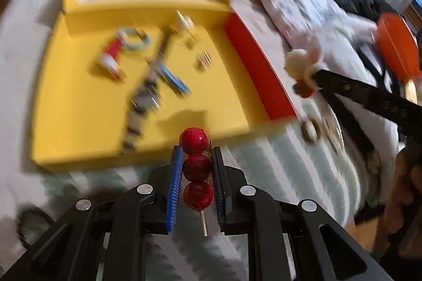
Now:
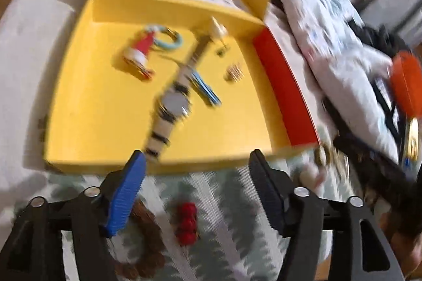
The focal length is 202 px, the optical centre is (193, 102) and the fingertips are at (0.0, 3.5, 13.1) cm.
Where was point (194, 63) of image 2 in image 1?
[162, 58]
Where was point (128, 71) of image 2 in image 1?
[103, 75]
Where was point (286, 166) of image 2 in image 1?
[268, 142]
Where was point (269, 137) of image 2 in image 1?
[245, 116]
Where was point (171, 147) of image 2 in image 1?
[144, 138]
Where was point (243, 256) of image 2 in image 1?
[233, 239]
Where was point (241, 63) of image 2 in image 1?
[211, 50]
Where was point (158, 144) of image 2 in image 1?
[132, 136]
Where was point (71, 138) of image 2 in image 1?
[57, 142]
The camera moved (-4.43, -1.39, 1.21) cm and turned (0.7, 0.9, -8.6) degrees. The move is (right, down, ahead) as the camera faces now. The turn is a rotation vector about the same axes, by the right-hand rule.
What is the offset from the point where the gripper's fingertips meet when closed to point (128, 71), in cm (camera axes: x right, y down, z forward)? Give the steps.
Same point in image 1: (103, 75)
Lens distortion: too large to triangulate
Depth ≈ 26.5 cm
Right of the camera ≈ -9.0 cm
Down from the camera ≈ -4.2 cm
From the fingertips = (right, down, depth) − fingertips = (-9.0, -4.2, 26.5) − (0.0, 3.5, 13.1) = (-9.0, -7.7, 13.4) cm
Between the fingers? no
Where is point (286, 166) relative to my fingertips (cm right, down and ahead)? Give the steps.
Same point in image 1: (268, 142)
Lens distortion: too large to triangulate
Depth ≈ 27.3 cm
Right of the camera ≈ 14.1 cm
Down from the camera ≈ 9.8 cm
From the fingertips = (right, down, depth) − fingertips = (14.1, 9.8, 27.3) − (0.0, 3.5, 13.1) = (14.1, 6.3, 14.2) cm
Between the fingers? no
